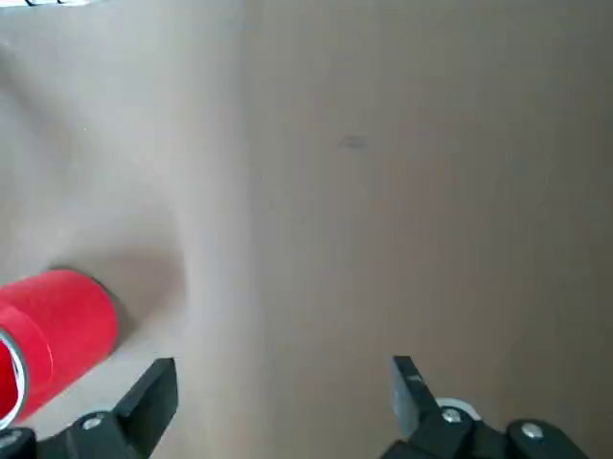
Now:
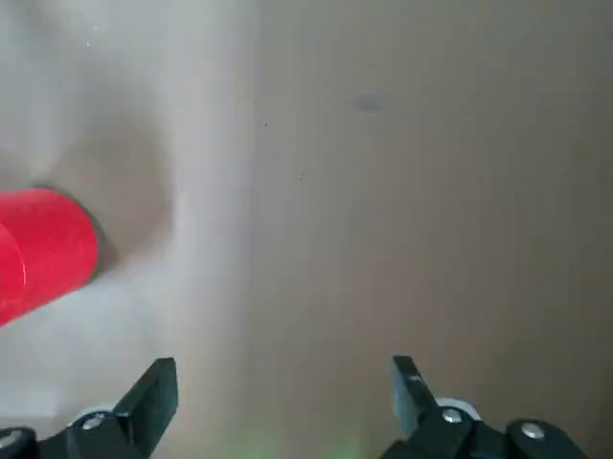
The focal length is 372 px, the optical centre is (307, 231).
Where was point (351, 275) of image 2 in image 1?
[365, 308]
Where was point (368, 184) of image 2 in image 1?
[366, 218]
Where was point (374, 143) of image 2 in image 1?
[366, 179]
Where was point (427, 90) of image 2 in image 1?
[407, 122]
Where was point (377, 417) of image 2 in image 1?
hidden
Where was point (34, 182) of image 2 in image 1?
[49, 264]
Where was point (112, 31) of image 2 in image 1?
[107, 115]
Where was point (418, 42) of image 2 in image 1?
[390, 80]
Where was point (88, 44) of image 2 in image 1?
[86, 130]
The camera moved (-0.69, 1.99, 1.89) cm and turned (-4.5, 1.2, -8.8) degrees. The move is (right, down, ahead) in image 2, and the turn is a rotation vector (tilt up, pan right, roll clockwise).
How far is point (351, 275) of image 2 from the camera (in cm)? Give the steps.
In image 1: (365, 308)
Lens distortion: small
Corrected for the turn = (365, 308) rotated by (4.5, -1.2, 8.8) degrees = (346, 285)
Disparity in y = 285 - 275 = 10 px
Pixels from centre = 285 - 231 = 54 px
Depth = (focal length · move down - pixels from centre · move ahead) / disparity = (372 · 1.99 - 54 · 1.89) / 10 = (740.28 - 102.06) / 10 = 638.22 / 10 = 63.8 cm
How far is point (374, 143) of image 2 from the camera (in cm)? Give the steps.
In image 1: (366, 179)
Lens distortion: small
Corrected for the turn = (366, 179) rotated by (4.5, -1.2, 8.8) degrees = (368, 158)
Disparity in y = 158 - 143 = 15 px
Pixels from centre = 158 - 231 = -73 px
Depth = (focal length · move down - pixels from centre · move ahead) / disparity = (372 · 1.99 - (-73) · 1.89) / 15 = (740.28 - (-137.97)) / 15 = 878.25 / 15 = 58.5 cm
